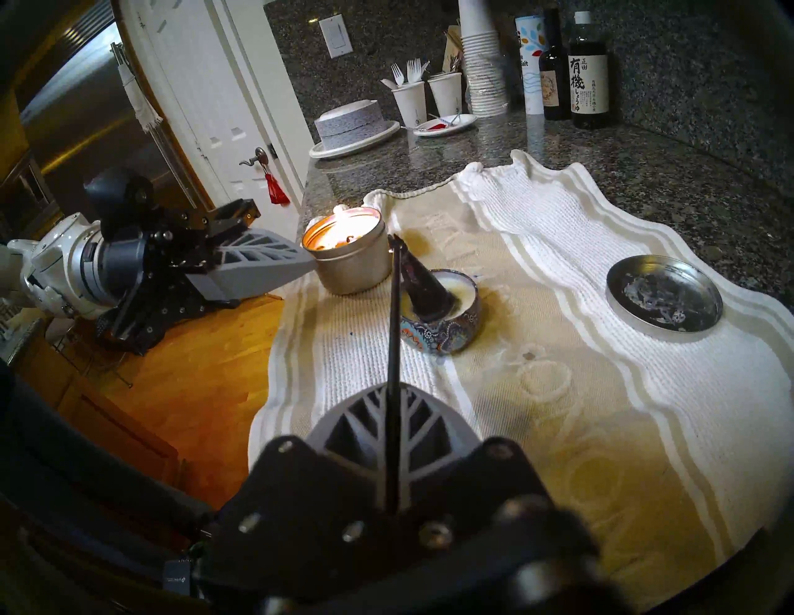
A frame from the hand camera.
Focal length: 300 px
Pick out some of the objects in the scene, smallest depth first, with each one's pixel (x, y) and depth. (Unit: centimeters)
- white beige towel: [673, 456]; 11.8 cm
- round metal lid: [666, 298]; 18.3 cm
- dark glass bottle: [431, 301]; 18.5 cm
- patterned candle bowl: [450, 334]; 18.8 cm
- dark glass bottle: [588, 80]; 41.9 cm
- dark glass bottle: [553, 63]; 48.4 cm
- white paper cup: [475, 19]; 55.7 cm
- white plate: [462, 121]; 67.7 cm
- white paper cup: [446, 89]; 71.9 cm
- white paper cup: [410, 99]; 73.6 cm
- white plate: [318, 151]; 76.0 cm
- white plastic fork: [413, 66]; 81.0 cm

